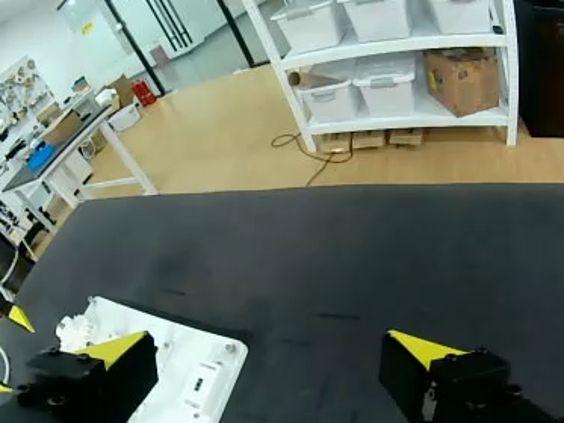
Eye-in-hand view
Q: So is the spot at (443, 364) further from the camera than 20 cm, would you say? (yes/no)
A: no
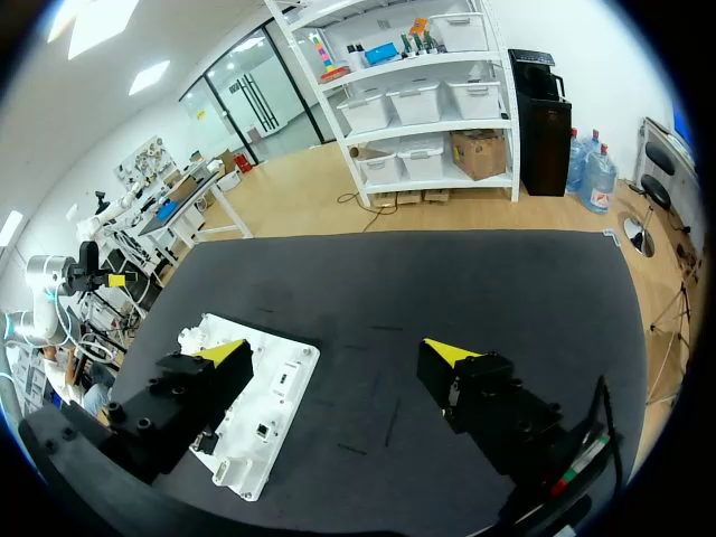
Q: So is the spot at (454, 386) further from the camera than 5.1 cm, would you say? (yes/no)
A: yes
